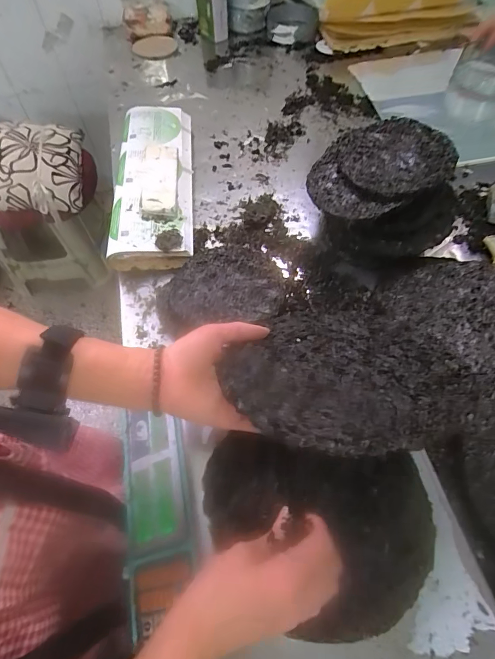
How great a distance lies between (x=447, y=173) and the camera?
658mm

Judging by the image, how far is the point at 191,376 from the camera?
1.100 ft

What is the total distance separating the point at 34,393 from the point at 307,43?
1.297 m

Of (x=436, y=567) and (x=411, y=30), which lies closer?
(x=436, y=567)

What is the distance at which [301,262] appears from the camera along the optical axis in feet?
2.464

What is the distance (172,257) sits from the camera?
737 mm

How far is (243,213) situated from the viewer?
809 mm

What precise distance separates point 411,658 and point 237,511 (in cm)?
16.8

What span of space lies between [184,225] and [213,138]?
0.333 meters

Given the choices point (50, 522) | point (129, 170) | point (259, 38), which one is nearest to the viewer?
point (50, 522)

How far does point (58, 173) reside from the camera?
1.122m

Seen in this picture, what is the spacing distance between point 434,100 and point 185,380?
108.7 cm

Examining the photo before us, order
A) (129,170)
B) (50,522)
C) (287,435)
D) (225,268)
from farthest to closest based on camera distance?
(129,170) > (225,268) > (50,522) > (287,435)

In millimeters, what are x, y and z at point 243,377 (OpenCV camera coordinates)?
(-3, 39, 310)

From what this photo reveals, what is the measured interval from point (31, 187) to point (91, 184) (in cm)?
24.5

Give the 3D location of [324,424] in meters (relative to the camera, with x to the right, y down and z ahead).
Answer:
(0.050, 0.062, 0.251)

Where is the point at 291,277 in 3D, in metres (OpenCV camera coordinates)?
(0.084, -0.098, 0.731)

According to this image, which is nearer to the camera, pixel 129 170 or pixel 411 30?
pixel 129 170

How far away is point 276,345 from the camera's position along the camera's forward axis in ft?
1.149

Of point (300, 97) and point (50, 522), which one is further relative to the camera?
point (300, 97)

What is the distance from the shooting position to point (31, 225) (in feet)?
3.960

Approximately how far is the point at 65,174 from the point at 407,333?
1.131 meters

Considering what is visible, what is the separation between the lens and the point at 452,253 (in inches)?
29.12
